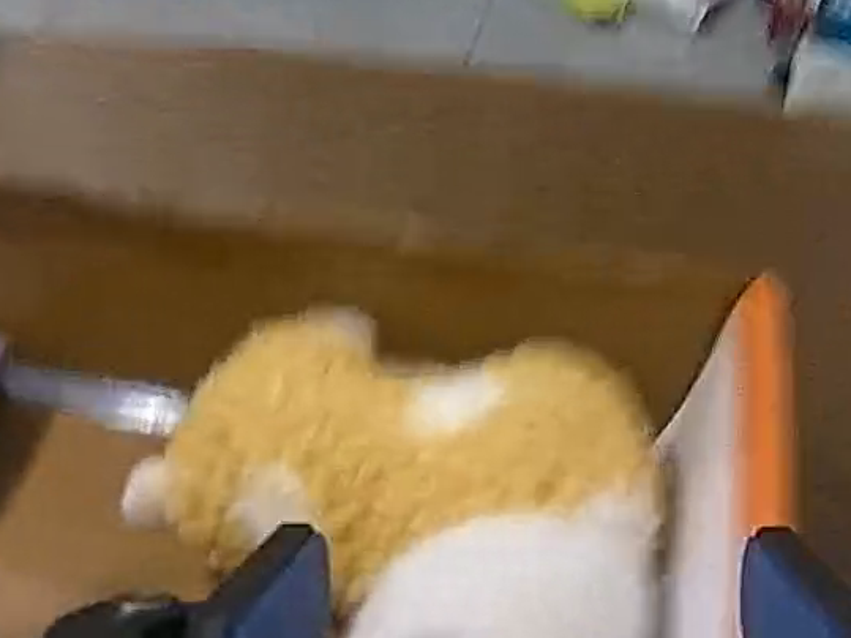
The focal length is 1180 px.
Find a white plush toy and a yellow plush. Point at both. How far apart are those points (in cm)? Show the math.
White plush toy: pixel (487, 506), depth ≈ 20.7 cm
Yellow plush: pixel (302, 428), depth ≈ 22.3 cm
Gap across the image ≈ 3.8 cm
Depth gap = 22.3 − 20.7 = 1.6 cm
Straight-line distance = √(gap across the image² + depth gap²) = √(3.8² + 1.6²) = 4.1 cm
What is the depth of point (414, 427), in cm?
22.0
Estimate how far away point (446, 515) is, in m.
0.208
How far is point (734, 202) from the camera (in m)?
0.382
